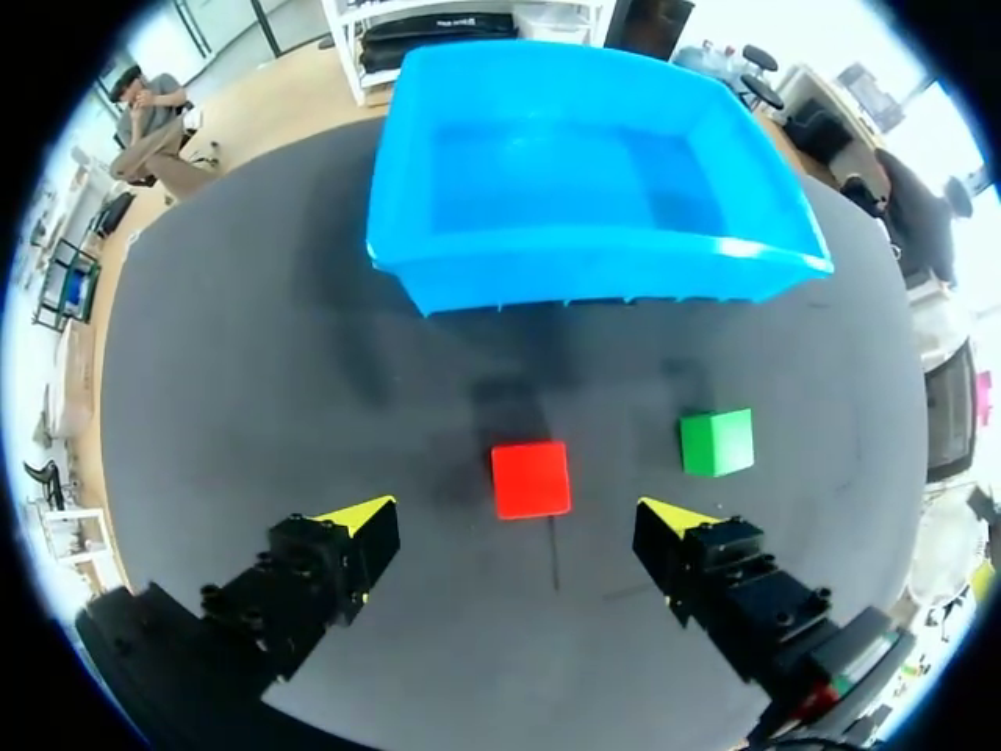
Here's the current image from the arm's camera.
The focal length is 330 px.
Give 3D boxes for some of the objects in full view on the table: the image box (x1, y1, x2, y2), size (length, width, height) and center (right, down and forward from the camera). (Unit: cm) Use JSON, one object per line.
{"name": "green cube", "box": [680, 408, 754, 477], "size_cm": [3.0, 3.0, 2.9], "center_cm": [11.0, 3.4, 14.1]}

